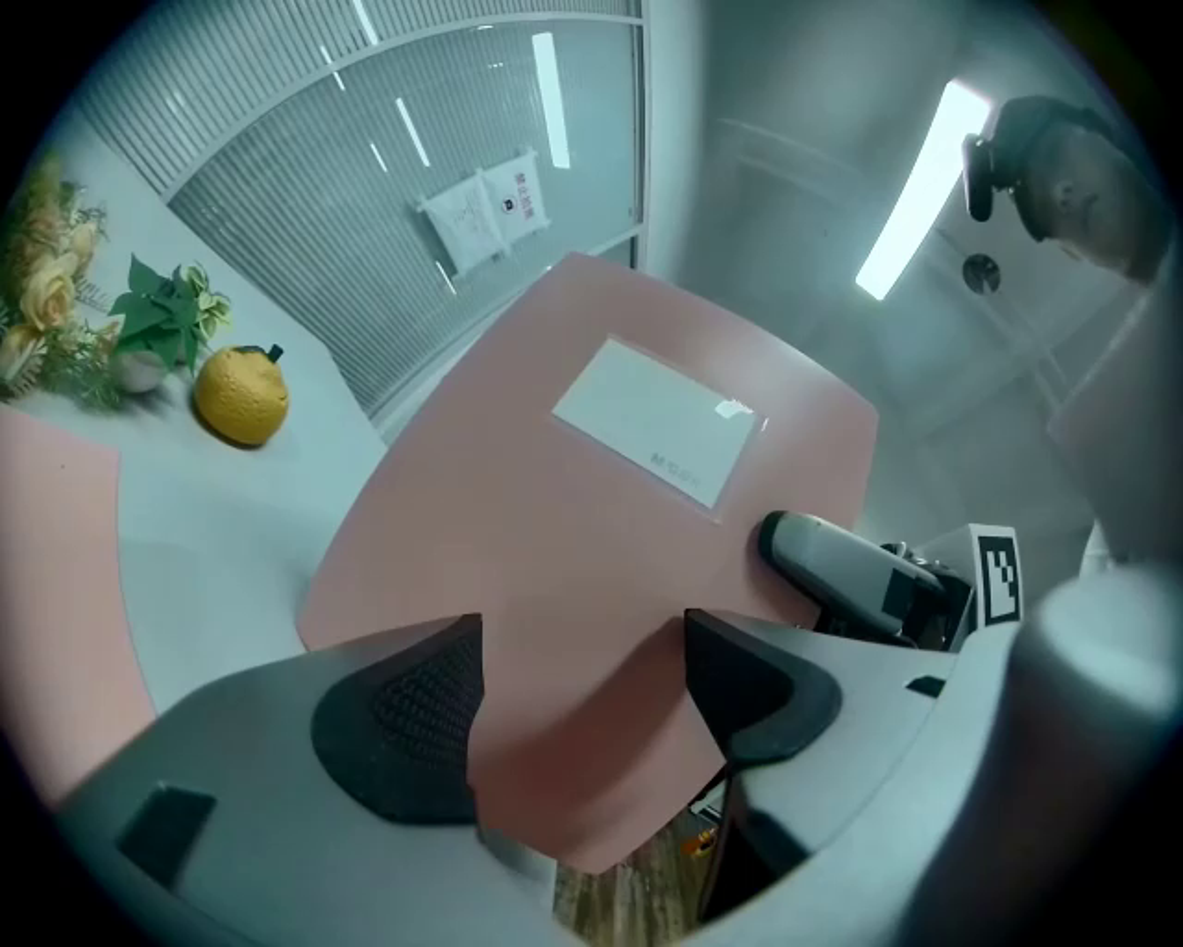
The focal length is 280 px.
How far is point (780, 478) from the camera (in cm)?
11.3
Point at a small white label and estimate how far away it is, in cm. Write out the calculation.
Position in the image: (642, 409)
Opposite edges: (583, 370), (735, 462)
Size in pixels = √((735 − 583)² + (462 − 370)²) = 178 px
Real size ≈ 8.4 cm
Depth = focal length × real size ÷ size in pixels = 280 × 8.4 ÷ 178 = 13.2 cm
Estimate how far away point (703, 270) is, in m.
1.98
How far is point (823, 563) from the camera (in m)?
0.09
